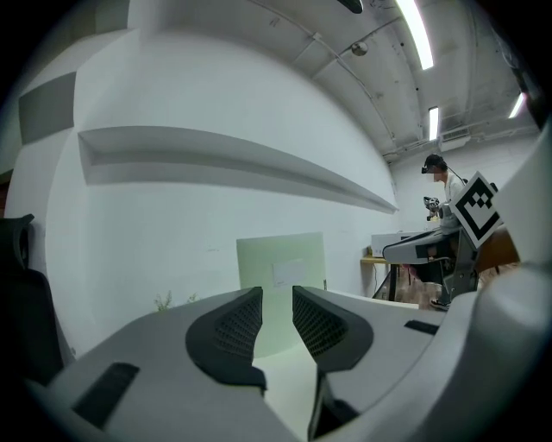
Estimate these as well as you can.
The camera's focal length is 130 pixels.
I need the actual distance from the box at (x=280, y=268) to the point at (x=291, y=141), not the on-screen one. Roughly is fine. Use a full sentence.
The 3D distance between the box at (x=280, y=268) and the point at (x=291, y=141) comes to 26in.
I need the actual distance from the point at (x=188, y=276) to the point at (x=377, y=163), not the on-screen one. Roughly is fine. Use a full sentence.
The 3D distance between the point at (x=188, y=276) and the point at (x=377, y=163) comes to 125in.
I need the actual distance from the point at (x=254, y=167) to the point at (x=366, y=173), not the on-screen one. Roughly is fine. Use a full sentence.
The 3D distance between the point at (x=254, y=167) and the point at (x=366, y=173) comes to 57in.
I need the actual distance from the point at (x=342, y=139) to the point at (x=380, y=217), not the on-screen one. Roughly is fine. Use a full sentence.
The 3D distance between the point at (x=342, y=139) and the point at (x=380, y=217) comes to 67in.
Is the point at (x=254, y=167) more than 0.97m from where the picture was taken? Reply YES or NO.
NO.
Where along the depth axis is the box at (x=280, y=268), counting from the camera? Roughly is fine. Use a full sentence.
The box at (x=280, y=268) has a depth from the camera of 12in.
